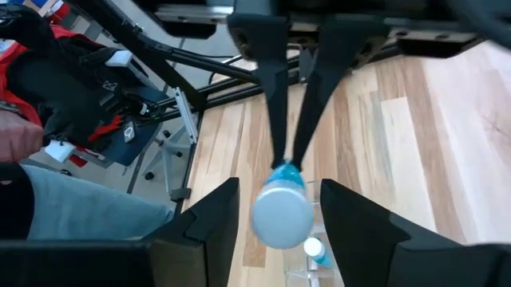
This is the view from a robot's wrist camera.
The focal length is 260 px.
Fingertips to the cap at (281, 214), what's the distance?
approx. 2.3 centimetres
